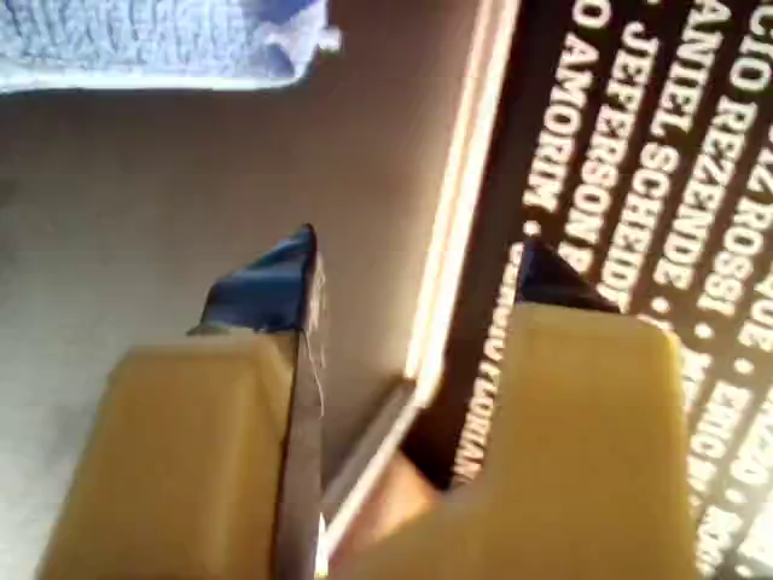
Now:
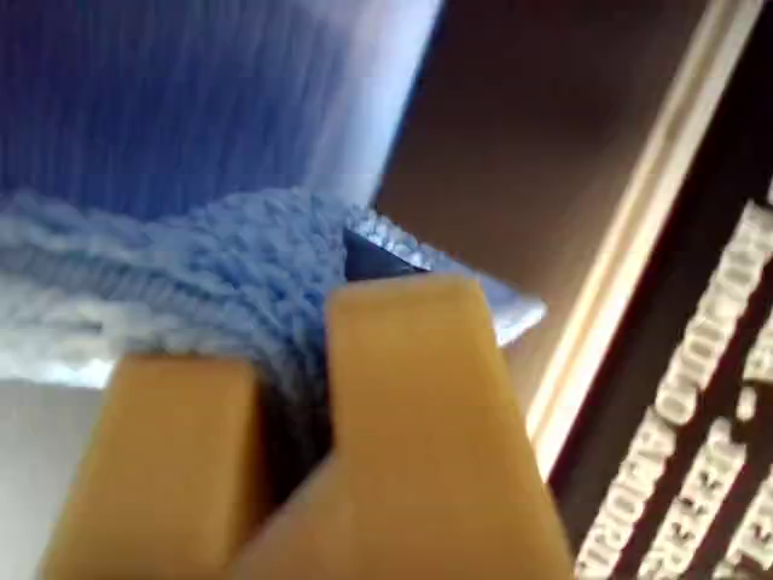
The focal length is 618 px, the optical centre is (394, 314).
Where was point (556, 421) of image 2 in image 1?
[502, 43]
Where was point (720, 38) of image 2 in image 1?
out of view
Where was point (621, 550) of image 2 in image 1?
[568, 166]
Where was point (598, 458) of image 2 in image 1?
[537, 89]
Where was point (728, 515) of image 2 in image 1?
[653, 103]
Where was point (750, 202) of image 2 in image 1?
out of view
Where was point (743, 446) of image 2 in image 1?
[660, 36]
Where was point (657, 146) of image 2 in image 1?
out of view
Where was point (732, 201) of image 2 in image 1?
out of view
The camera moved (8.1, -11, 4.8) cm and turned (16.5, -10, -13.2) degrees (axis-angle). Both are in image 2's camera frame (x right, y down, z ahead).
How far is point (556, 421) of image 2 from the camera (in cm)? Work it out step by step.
In image 1: (502, 43)
Lens distortion: small
Without the rotation = (502, 43) rotated by (-16.5, 10, 13.2) degrees = (644, 269)
Shift in y = 269 - 421 = -152 px
Pixels from centre = 269 - 314 = -45 px
Depth = (focal length * move down - pixels from centre * move ahead) / shift = (618 * (-11) - (-45) * 4.8) / (-152) = (-6798 - (-216)) / (-152) = -6582 / (-152) = 43.3 cm
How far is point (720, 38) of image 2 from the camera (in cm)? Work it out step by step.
In image 1: out of view, so can't triangulate
Depth ≈ 37.8 cm
